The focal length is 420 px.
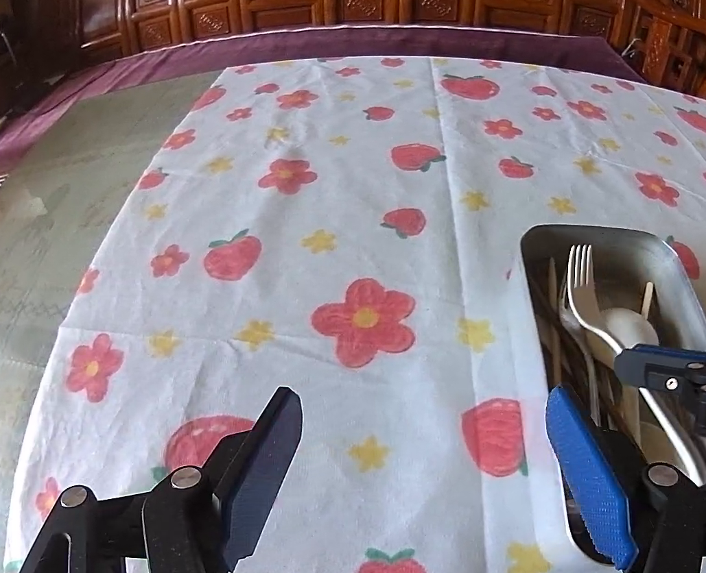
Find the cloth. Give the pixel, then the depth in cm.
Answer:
(358,229), 34.0 cm

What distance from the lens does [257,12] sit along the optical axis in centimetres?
108.2

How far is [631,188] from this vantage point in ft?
1.17

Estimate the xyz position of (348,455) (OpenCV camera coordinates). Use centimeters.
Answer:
(-0.5, 9.6, 22.7)

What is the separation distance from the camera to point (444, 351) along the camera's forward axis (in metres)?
0.26

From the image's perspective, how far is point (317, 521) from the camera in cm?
20.4

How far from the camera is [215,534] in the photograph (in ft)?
0.23

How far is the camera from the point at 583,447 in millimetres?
86

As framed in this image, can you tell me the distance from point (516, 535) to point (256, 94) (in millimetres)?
567

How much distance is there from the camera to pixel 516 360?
23.7 cm

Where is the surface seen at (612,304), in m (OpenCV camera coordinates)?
(0.189, 0.014, 0.267)

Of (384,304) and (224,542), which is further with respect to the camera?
(384,304)

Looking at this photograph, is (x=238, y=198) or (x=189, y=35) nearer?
(x=238, y=198)

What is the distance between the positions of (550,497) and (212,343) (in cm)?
23.1

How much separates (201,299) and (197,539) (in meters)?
0.26

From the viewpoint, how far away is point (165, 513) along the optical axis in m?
0.07

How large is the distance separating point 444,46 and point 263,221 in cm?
80.5

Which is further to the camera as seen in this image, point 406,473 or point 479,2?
point 479,2
